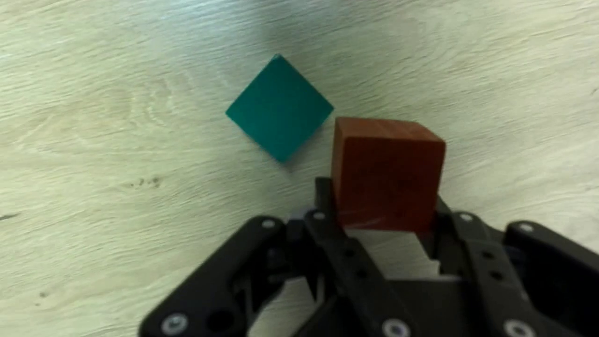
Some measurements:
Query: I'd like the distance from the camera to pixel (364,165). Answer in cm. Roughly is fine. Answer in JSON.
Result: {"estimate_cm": 14}
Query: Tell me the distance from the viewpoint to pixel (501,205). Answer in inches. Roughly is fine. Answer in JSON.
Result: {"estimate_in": 13}
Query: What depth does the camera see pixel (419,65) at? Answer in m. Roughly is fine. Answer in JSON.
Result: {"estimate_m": 0.28}
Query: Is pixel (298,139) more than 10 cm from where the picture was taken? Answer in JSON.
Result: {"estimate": true}
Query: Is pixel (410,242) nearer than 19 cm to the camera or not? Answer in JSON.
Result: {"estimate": false}
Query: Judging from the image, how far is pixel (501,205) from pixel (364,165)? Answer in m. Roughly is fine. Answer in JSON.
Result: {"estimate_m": 0.26}
